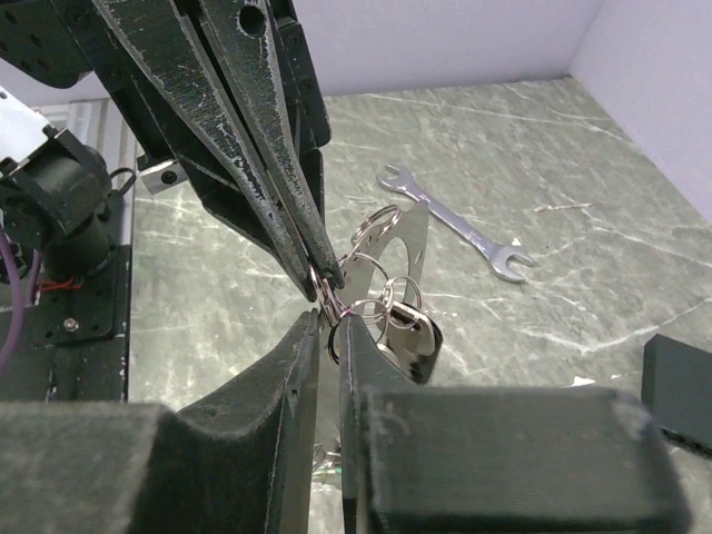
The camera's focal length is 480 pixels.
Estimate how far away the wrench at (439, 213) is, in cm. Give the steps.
True span ≈ 19.5 cm
Endpoints: (380, 173), (508, 260)
Span in the image = sqrt((508 - 380)^2 + (260 - 173)^2) = 155 px
Depth = focal length * true span / span in the image = 480 * 19.5 / 155 = 60.4 cm
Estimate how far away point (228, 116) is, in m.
0.139
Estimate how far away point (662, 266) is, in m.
0.568
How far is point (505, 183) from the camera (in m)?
0.638
